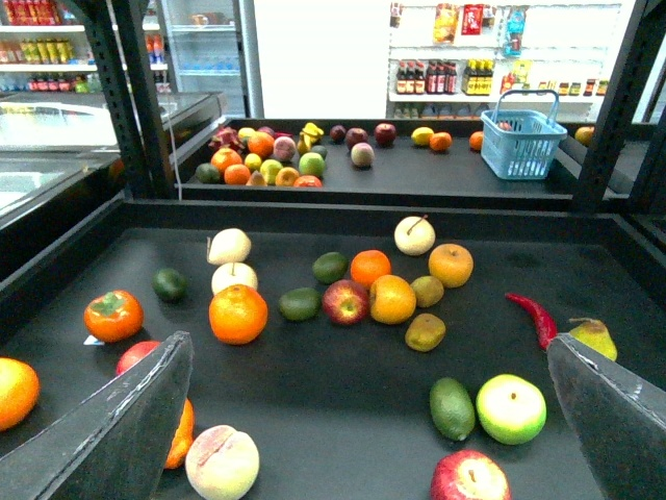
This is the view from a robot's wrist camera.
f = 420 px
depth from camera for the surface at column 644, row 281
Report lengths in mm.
Looks like 865 millimetres.
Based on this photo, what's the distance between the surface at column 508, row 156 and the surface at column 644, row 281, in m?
Around 0.750 metres, point to point.
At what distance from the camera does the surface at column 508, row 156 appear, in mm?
Estimated at 1491 millimetres.
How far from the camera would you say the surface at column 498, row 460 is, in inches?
Roughly 20.8 inches from the viewpoint.
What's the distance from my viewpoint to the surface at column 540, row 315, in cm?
It's about 74.7 centimetres away.
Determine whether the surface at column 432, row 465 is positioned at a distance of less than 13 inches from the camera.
no
